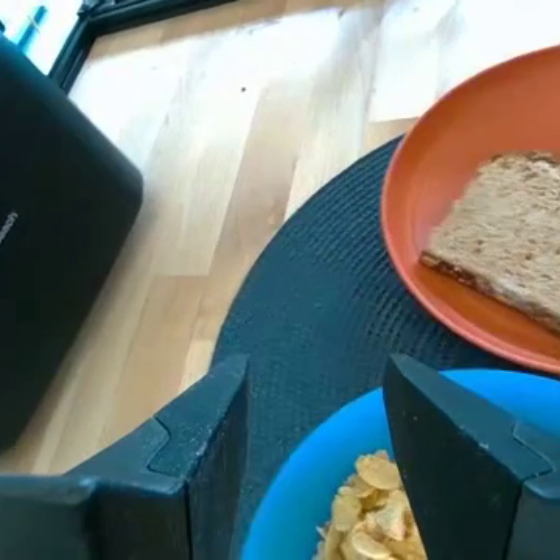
Q1. Sideways move to line up with the toast slice at pixel x=559, y=245, please. Report lengths in millimeters.
A1. From here, 132 mm to the right.

Q2. How much approach distance remains between the fingertips and the bowl at pixel x=304, y=479? Report lengths in millimeters.
A2. Something like 67 mm.

Q3. What's the approach distance from the fingertips to the toast slice at pixel x=559, y=245? Report lengths in millimeters.
A3. That'd be 141 mm.

Q4. Measure how far the bowl at pixel x=304, y=479 sits above or below the gripper's centerline in the wrist view. Report lengths in millimeters.
A4. That's 88 mm down, gripper frame.

